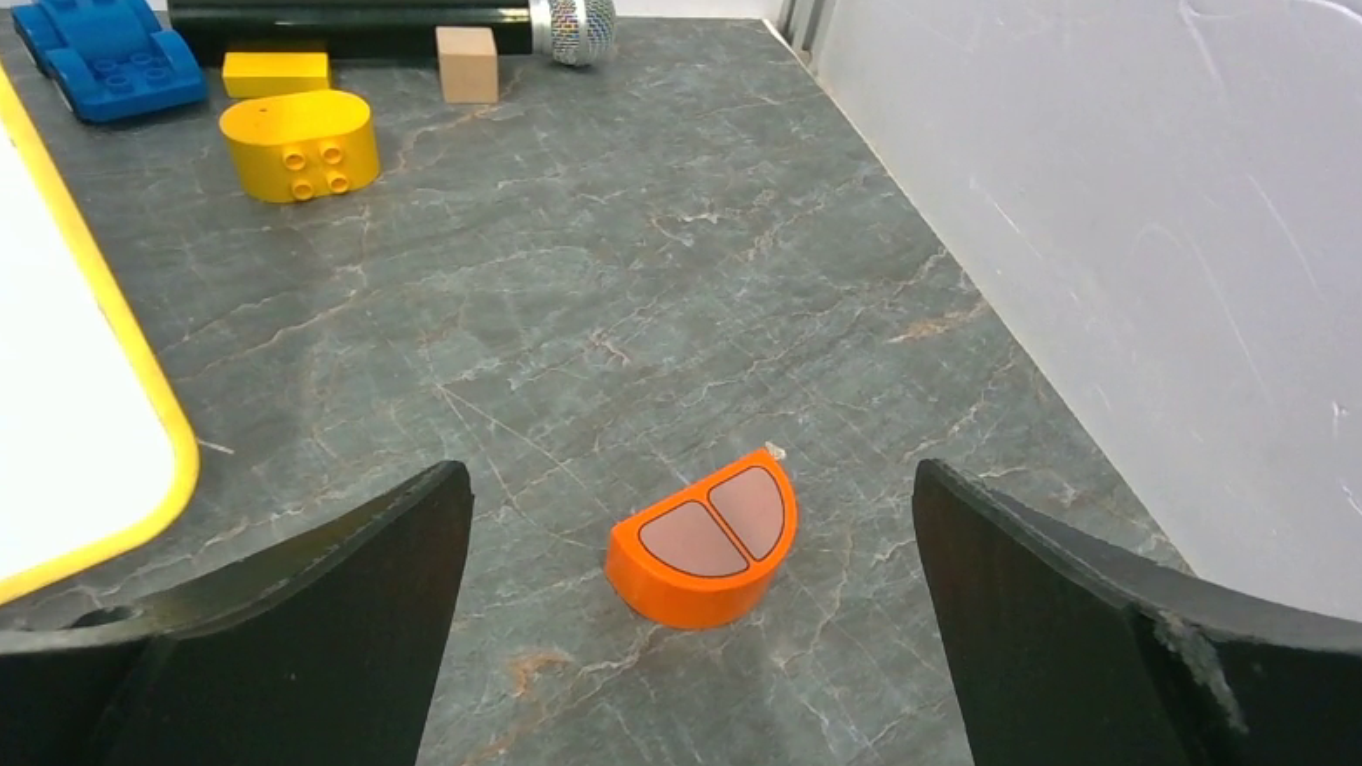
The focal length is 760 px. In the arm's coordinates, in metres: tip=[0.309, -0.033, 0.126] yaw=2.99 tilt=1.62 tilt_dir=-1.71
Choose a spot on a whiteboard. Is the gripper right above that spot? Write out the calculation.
Whiteboard: at (81, 444)
Where the gripper would land: (638, 693)
Error right in the image: about -0.162 m
Error up in the image: about 0.039 m
Image right, in the arm's axes = (cos(yaw), sin(yaw)) = (cos(2.99), sin(2.99)) = (-0.989, 0.151)
Image up, in the arm's axes = (-sin(yaw), cos(yaw)) = (-0.151, -0.989)
Move = error right * image right + error up * image up = -0.162 * (-0.989, 0.151) + 0.039 * (-0.151, -0.989) = (0.154, -0.063) m
Target = tip + move = (0.309, -0.033) + (0.154, -0.063) = (0.463, -0.096) m
Distance to move = sqrt(0.154^2 + (-0.063)^2) = 0.166 m
Lined up (within 0.02 m)? 0.166 >= 0.02, so no
